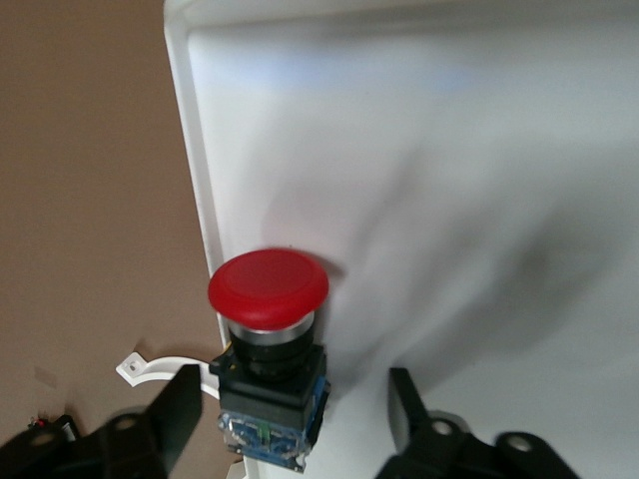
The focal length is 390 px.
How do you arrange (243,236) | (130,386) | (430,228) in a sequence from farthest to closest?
(130,386)
(243,236)
(430,228)

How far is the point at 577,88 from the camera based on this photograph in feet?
0.512

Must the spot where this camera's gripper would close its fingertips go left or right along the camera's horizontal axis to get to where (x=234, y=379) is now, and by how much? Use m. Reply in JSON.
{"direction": "left", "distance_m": 0.028}

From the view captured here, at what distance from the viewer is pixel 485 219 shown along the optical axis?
18.4 centimetres

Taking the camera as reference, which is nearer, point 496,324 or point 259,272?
point 259,272

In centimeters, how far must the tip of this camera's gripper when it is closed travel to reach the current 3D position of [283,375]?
0.8

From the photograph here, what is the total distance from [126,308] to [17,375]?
224mm

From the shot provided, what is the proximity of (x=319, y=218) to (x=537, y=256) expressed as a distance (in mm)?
109

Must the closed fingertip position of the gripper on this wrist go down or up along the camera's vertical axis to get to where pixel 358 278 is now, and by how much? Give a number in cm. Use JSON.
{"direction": "up", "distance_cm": 3.9}

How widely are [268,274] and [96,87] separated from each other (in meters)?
0.223

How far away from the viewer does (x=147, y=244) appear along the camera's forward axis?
33.3 centimetres

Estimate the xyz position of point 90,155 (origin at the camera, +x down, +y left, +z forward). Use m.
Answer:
(-0.070, 0.188, 0.311)

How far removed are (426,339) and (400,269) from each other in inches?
1.79

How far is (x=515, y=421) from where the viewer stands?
0.221m

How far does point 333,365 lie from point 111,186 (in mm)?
233

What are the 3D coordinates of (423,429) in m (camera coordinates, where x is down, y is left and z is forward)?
(0.054, -0.029, 0.109)

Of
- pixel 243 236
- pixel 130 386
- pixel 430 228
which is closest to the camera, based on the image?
pixel 430 228

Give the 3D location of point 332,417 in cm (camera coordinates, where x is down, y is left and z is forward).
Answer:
(12.0, -0.7, 26.1)

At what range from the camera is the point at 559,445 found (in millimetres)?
219

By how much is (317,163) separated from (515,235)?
102 millimetres

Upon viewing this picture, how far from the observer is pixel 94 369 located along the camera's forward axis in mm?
422

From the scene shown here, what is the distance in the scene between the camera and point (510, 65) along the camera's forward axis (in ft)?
0.522

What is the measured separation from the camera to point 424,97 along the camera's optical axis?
17.2 cm

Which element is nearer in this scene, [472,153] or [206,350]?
[472,153]

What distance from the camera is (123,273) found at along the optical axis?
354 mm

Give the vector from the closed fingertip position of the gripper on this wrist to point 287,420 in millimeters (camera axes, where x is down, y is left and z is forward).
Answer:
(19, 4, 4)

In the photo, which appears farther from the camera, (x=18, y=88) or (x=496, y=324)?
(x=18, y=88)
